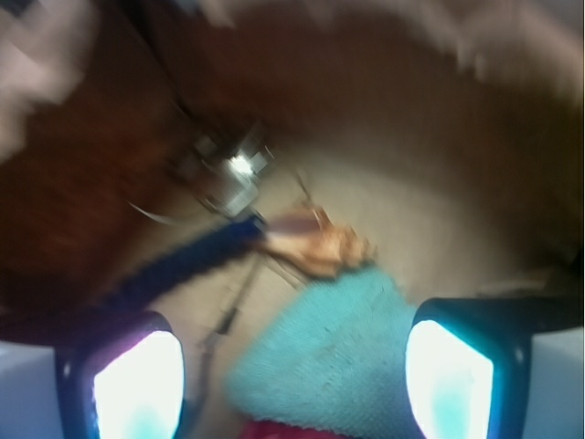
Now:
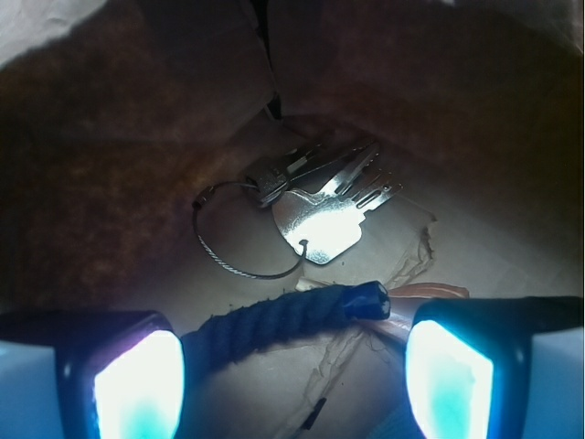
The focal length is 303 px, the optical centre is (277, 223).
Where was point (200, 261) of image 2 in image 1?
[138, 226]
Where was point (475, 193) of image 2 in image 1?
[334, 145]
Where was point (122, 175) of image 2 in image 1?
[68, 164]
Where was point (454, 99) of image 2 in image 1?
[295, 77]
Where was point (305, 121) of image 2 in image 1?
[207, 111]
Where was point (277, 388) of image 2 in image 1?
[201, 306]
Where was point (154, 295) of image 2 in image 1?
[105, 257]
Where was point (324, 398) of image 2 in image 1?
[234, 307]
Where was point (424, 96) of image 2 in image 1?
[276, 78]
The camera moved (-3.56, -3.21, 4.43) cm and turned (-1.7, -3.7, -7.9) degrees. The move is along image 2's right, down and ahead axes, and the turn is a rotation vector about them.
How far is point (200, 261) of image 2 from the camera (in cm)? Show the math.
Same point in image 1: (138, 226)
Lens distortion: small
Corrected for the turn = (138, 226) rotated by (1.7, 3.7, 7.9) degrees = (162, 200)
Disparity in y = 200 - 261 = -61 px
Pixels from centre = 200 - 223 = -23 px
Depth = (focal length × move down - pixels from centre × move ahead) / disparity = (303 × (-3.21) - (-23) × 4.43) / (-61) = (-972.63 - (-101.89)) / (-61) = -870.74 / (-61) = 14.3 cm
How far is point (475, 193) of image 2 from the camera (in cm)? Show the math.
Same point in image 1: (334, 145)
Lens distortion: too large to triangulate
Estimated depth ≈ 12.8 cm
